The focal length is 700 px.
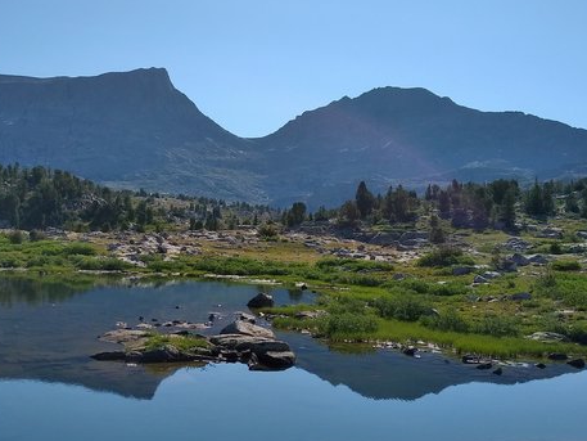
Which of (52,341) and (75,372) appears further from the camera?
(52,341)

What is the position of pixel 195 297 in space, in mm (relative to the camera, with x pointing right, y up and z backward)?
(-9982, -7877, -70556)

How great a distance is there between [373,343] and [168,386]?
17.3 metres

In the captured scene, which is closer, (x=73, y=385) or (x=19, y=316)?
(x=73, y=385)

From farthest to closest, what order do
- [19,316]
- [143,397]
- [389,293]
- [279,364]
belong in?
[389,293] > [19,316] > [279,364] > [143,397]

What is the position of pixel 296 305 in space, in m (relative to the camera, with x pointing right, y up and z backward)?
(0.15, -7.67, -63.08)

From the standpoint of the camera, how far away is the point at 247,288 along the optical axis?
79694 mm

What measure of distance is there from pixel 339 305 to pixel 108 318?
1922 centimetres

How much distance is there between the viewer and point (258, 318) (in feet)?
186

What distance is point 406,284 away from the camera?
7304 cm

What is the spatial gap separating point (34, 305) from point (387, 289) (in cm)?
3477

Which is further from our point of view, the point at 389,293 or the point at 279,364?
the point at 389,293

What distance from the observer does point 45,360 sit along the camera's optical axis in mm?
38809

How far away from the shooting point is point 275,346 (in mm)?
42484

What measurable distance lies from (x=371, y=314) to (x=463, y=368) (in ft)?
49.7

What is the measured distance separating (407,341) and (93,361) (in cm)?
2106

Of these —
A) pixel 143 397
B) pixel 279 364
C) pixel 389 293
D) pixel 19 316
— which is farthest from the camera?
pixel 389 293

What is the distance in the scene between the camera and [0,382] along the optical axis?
3365 cm

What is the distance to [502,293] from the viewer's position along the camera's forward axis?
63990 mm

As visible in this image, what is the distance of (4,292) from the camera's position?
68.0 meters

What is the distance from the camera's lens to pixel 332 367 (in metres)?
40.7

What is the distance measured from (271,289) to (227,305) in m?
14.1

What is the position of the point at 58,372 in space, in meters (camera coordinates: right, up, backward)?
(-12.43, -8.03, -36.22)
